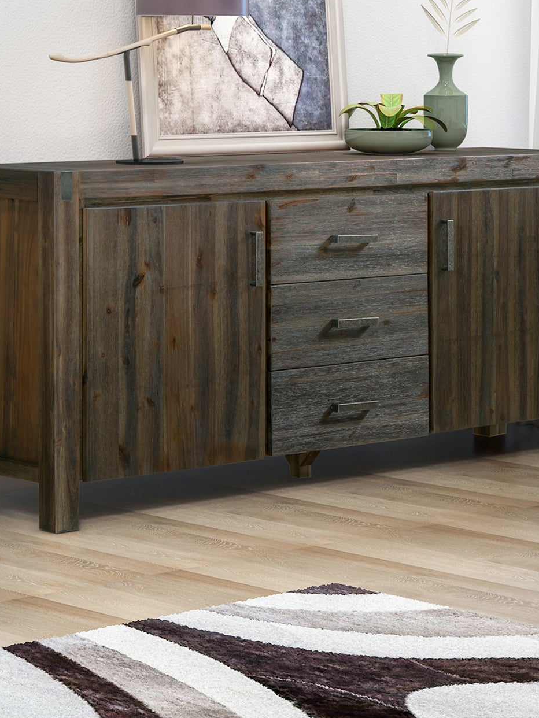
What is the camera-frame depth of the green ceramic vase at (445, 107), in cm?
705.0
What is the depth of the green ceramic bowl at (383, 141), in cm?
660.8
